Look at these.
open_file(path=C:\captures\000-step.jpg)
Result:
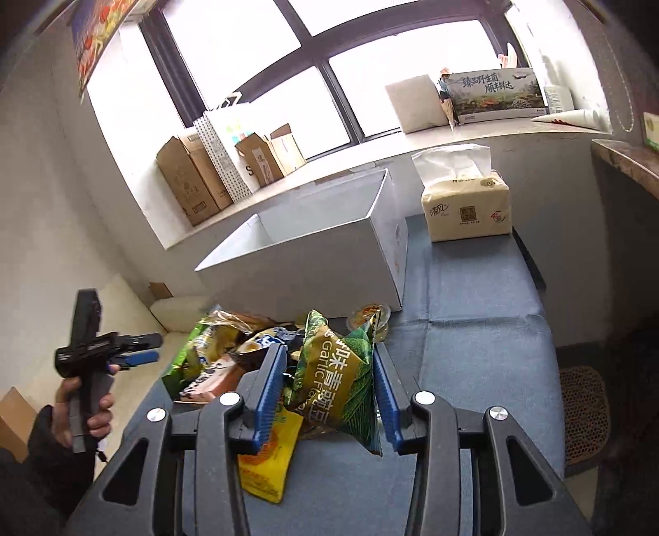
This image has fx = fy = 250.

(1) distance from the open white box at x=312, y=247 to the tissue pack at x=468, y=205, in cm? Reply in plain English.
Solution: Around 22.8 cm, point to point.
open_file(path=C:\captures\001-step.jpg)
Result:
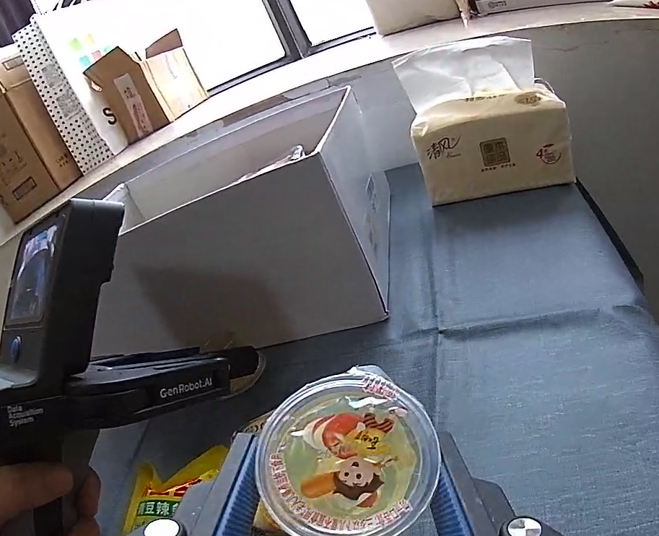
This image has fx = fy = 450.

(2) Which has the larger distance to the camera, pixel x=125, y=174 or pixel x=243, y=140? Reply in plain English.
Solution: Pixel x=125, y=174, I'd say.
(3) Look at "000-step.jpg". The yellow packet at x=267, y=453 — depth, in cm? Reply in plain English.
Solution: 18.8 cm or so.
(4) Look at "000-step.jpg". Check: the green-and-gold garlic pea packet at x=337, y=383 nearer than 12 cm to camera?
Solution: yes
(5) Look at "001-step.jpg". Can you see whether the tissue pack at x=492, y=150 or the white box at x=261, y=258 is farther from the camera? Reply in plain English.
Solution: Probably the tissue pack.
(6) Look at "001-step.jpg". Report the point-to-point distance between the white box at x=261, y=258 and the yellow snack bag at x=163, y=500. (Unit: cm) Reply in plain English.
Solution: 15.2 cm or so.
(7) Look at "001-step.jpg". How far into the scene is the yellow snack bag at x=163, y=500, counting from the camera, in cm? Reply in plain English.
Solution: It's roughly 19.1 cm from the lens.
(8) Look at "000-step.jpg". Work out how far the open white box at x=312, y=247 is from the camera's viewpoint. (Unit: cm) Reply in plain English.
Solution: It's about 26.7 cm away.
